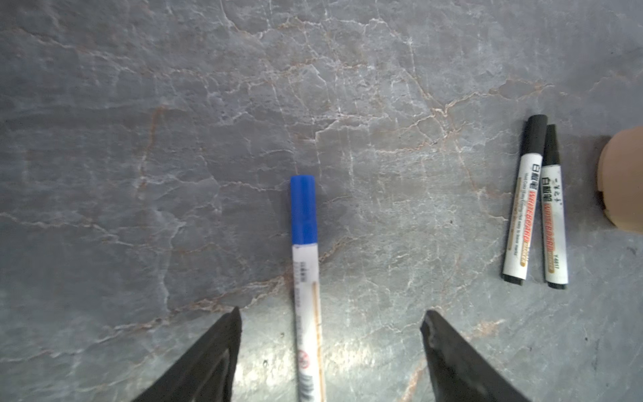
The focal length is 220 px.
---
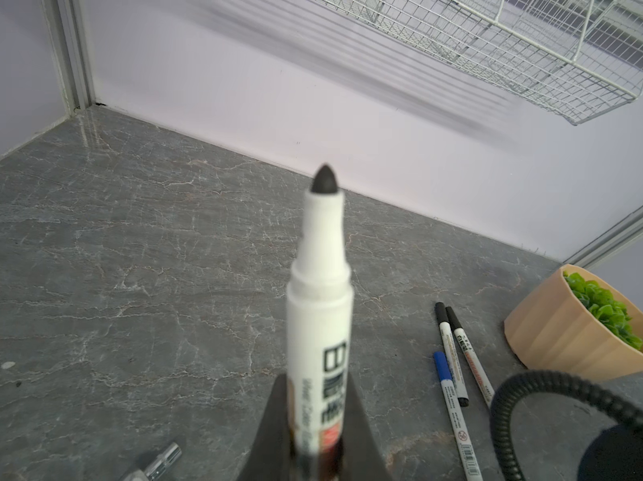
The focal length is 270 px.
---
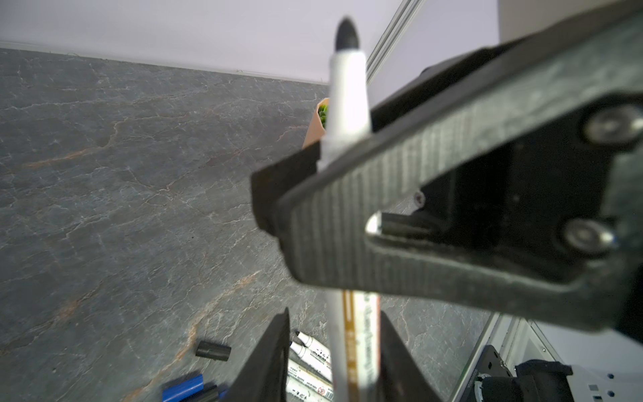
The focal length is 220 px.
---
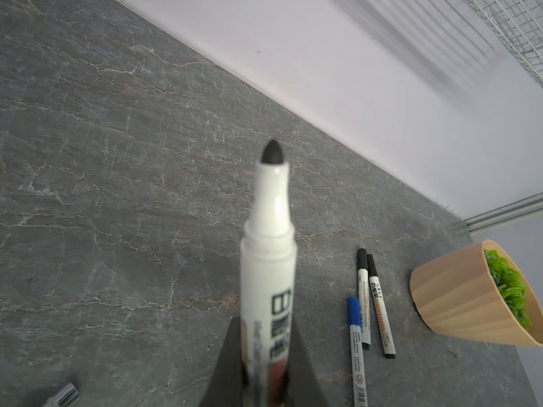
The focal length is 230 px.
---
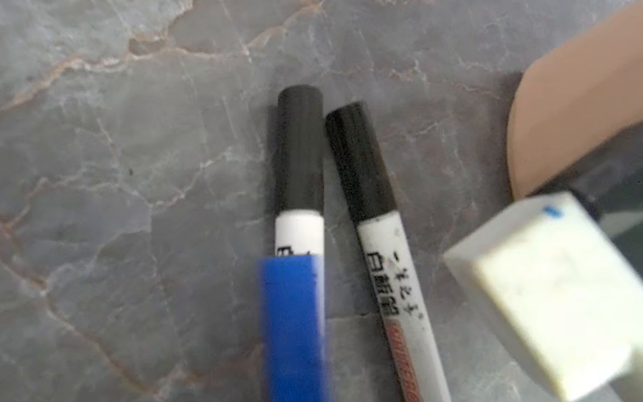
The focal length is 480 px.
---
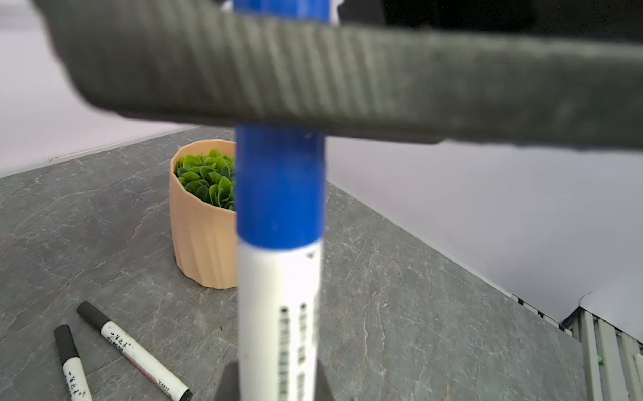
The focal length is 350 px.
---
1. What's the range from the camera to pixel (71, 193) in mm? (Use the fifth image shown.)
102
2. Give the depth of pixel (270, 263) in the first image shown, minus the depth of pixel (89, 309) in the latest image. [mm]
-181
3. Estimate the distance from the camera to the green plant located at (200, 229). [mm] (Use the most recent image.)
326
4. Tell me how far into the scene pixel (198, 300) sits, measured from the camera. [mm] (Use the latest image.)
372
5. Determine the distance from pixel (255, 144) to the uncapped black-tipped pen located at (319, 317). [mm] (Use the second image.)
552
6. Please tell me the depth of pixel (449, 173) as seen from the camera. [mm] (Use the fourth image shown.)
610
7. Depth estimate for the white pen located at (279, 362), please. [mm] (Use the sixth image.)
55
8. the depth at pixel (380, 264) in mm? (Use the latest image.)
537
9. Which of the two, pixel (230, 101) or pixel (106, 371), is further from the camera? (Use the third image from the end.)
pixel (230, 101)
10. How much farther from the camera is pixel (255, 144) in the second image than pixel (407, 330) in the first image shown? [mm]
395
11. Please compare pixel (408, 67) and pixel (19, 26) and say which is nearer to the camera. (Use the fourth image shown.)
pixel (19, 26)
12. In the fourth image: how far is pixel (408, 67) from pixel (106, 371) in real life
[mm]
579
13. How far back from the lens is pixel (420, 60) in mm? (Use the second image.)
472
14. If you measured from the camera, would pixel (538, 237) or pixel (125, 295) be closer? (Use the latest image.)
pixel (125, 295)
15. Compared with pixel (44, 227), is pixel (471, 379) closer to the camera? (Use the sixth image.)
no
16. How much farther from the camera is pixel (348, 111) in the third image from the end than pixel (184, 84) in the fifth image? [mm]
369
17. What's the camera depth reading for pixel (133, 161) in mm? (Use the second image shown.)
401
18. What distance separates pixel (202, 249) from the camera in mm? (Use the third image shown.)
299
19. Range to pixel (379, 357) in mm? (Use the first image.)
145
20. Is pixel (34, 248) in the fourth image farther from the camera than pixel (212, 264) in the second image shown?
no
